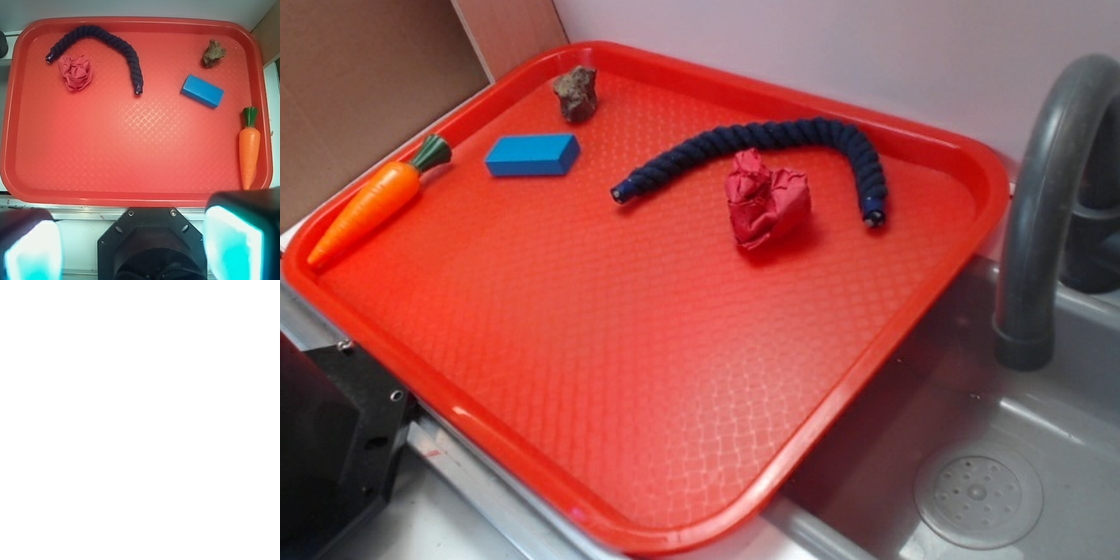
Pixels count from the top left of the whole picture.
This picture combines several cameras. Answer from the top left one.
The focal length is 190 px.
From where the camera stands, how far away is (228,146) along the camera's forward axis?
1.003 ft

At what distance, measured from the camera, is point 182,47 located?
1.074 ft

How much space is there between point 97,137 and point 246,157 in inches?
9.06

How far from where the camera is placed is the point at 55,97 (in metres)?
0.31

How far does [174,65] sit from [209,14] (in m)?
0.10

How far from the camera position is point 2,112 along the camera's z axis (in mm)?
312

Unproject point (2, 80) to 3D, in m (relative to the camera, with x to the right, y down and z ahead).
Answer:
(-0.242, -0.106, 0.318)

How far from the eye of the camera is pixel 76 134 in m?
0.30

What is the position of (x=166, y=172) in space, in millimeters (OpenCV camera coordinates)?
(40, 50, 297)

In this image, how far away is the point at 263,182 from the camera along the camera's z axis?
28.8 cm

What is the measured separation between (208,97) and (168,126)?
3.08 inches

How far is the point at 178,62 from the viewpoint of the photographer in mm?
323

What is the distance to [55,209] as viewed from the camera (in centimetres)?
29.0

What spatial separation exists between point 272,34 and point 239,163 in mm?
209
